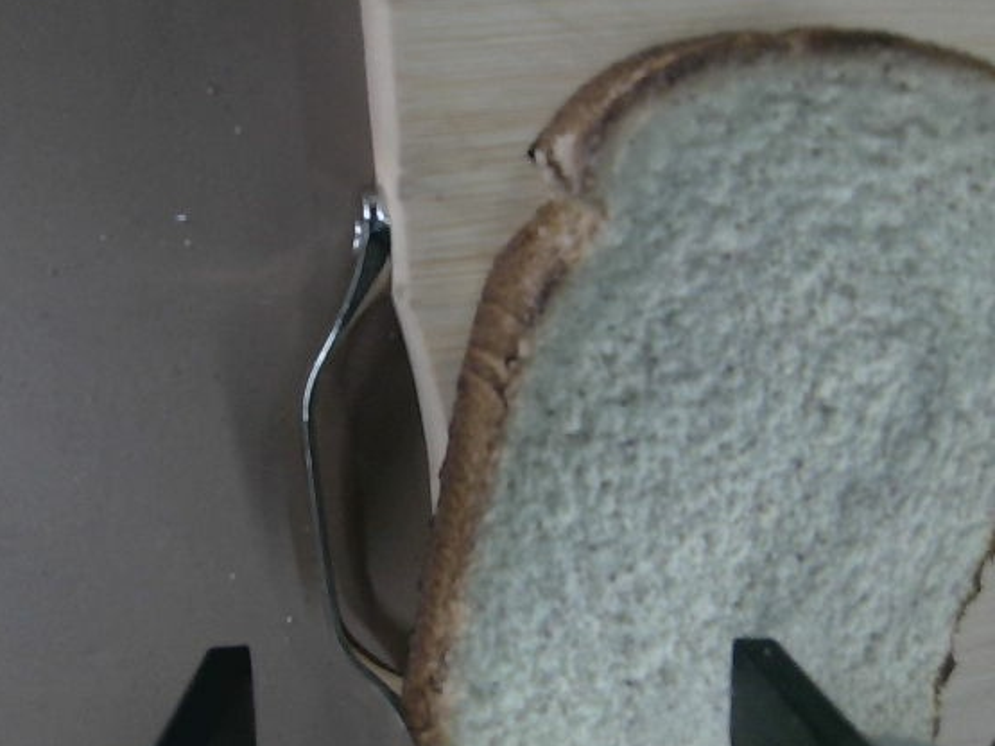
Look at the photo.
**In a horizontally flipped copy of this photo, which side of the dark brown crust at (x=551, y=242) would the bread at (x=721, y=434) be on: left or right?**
left

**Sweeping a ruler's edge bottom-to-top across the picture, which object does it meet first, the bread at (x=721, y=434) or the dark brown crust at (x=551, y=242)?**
the bread

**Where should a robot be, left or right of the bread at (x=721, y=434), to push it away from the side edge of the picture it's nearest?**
right

